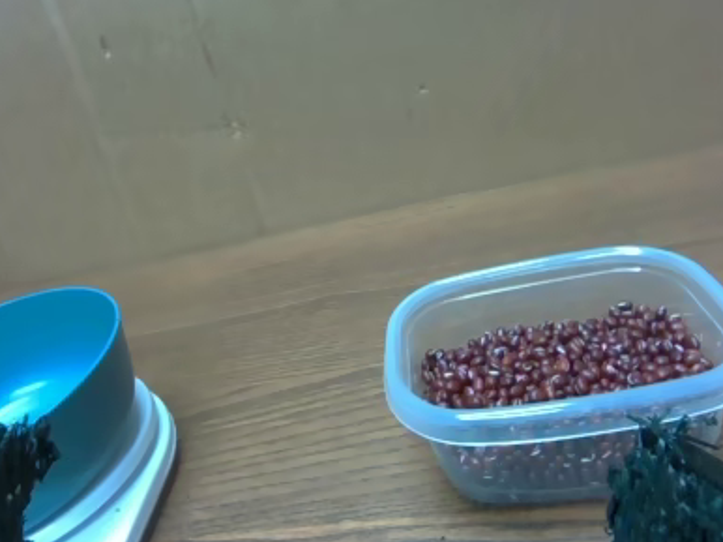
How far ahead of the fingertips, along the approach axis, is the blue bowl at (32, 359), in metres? Around 0.259 m forward.
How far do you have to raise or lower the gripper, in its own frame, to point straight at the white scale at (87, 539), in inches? Go 7.8 in down.
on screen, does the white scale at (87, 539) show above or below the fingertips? In the frame, the white scale at (87, 539) is below the fingertips.
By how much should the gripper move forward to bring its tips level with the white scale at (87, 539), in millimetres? 143 mm from the fingertips.
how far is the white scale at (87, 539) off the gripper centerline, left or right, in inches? Best guess: 5.0 in to the left.
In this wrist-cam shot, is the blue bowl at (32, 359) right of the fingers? No
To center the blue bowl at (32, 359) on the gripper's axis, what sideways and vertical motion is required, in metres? You'd move 0.203 m to the left and 0.172 m down.
